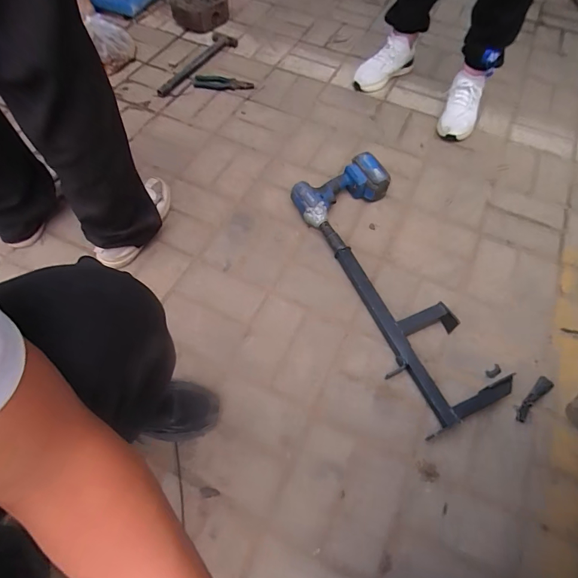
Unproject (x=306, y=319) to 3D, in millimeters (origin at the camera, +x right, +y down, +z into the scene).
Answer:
(37, 67, 803)

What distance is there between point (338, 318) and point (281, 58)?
3.215 ft

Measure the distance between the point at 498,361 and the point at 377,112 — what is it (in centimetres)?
83.1

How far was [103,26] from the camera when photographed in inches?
46.19

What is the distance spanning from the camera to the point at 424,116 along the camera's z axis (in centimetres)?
118.6

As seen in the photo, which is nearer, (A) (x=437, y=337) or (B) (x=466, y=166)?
(A) (x=437, y=337)

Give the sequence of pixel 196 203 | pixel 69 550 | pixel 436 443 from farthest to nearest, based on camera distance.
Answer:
pixel 196 203 → pixel 436 443 → pixel 69 550

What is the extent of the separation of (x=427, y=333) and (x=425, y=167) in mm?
501

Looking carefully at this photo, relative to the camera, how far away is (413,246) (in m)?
0.912

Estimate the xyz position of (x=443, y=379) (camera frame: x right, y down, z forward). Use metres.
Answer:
(0.314, 0.184, 0.751)

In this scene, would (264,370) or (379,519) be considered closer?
(379,519)

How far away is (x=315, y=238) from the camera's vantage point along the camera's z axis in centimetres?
89.8

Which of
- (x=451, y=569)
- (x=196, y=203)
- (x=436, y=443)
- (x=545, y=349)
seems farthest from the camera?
(x=196, y=203)

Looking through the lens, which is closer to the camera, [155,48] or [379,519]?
[379,519]

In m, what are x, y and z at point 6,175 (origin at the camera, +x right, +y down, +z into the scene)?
(-0.568, -0.228, 0.742)

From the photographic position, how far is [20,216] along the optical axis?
816 mm

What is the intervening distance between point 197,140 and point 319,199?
43.7cm

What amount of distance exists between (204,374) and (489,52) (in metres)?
1.101

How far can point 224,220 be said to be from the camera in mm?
937

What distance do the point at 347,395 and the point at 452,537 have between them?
0.919 feet

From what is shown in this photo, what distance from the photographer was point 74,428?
25.6 centimetres

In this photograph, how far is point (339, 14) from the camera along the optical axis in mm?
1489

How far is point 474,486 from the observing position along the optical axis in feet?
2.118
